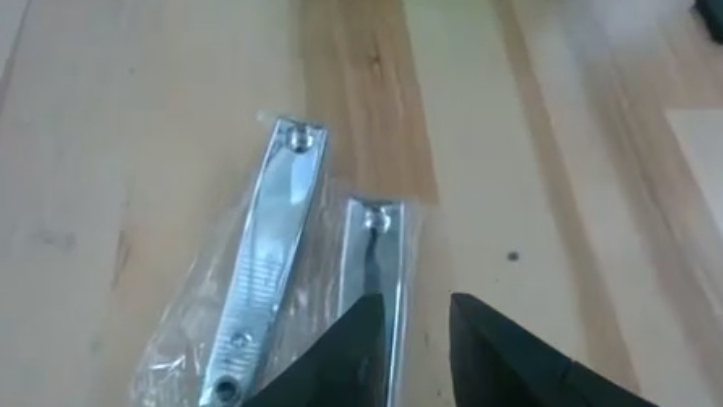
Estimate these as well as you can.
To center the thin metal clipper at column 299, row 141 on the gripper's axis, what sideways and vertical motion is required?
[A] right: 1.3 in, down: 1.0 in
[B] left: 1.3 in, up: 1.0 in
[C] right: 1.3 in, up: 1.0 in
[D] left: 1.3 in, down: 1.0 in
B
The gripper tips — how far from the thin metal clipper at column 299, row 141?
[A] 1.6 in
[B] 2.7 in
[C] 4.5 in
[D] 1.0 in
B
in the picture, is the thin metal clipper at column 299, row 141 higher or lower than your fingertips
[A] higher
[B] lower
A
